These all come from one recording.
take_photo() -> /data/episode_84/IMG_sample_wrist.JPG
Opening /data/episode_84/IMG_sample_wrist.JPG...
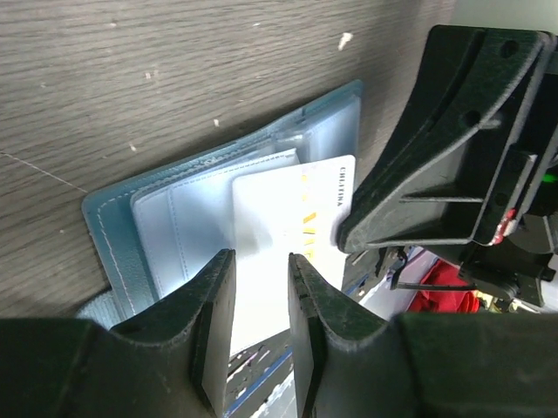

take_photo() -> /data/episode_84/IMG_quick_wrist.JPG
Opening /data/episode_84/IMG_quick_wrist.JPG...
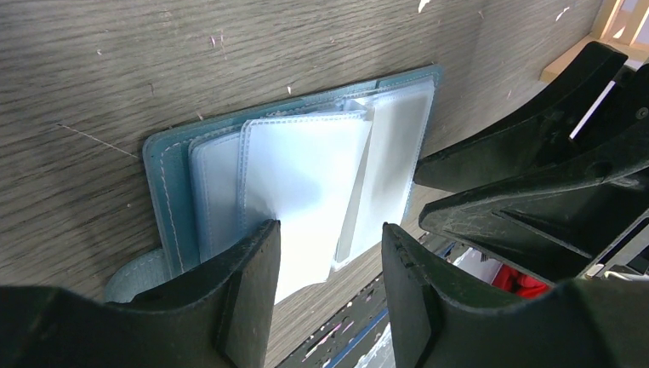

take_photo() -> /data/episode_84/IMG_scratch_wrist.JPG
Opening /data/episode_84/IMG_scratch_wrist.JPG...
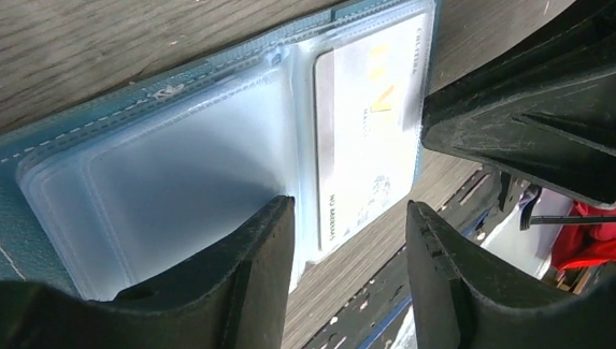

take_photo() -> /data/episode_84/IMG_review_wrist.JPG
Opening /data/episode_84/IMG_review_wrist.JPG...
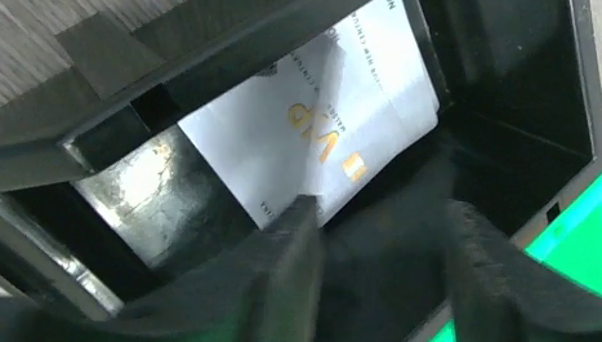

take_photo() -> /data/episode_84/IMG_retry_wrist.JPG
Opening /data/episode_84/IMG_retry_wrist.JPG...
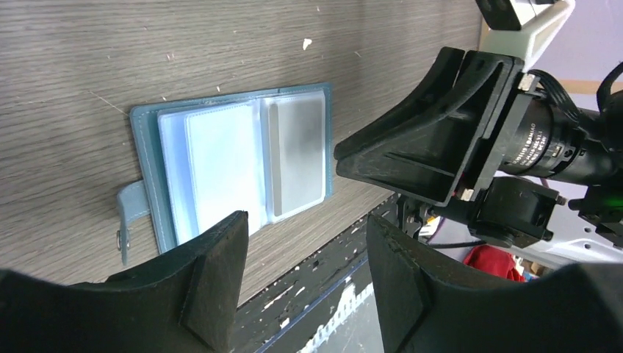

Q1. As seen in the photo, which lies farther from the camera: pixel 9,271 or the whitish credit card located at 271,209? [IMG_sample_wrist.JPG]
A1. The whitish credit card located at 271,209 is further.

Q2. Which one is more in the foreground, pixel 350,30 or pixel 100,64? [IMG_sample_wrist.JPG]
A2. Pretty sure it's pixel 100,64.

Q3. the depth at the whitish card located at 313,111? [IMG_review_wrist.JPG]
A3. The camera is 20.2cm from the whitish card located at 313,111.

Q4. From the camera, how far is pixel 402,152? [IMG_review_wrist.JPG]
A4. I'd say 23.2cm.

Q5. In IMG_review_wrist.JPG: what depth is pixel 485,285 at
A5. Somewhere near 8.6cm.

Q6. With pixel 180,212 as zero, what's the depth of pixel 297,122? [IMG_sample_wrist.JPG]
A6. 4.1cm, approximately.

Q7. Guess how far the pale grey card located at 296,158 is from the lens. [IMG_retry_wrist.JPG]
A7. The pale grey card located at 296,158 sits about 25.1cm away.

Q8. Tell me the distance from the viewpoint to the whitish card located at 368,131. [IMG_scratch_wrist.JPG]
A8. It's 16.8cm away.

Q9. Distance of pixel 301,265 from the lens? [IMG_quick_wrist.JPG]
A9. About 17.6cm.

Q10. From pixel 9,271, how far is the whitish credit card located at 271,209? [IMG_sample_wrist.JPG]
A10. I get 9.4cm.

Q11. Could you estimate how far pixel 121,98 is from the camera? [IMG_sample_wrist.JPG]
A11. Looks like 10.6cm.

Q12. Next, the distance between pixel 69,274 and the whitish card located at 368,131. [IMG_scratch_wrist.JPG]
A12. Estimated: 10.2cm.

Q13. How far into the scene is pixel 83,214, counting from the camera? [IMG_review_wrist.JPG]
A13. Roughly 18.8cm from the viewpoint.

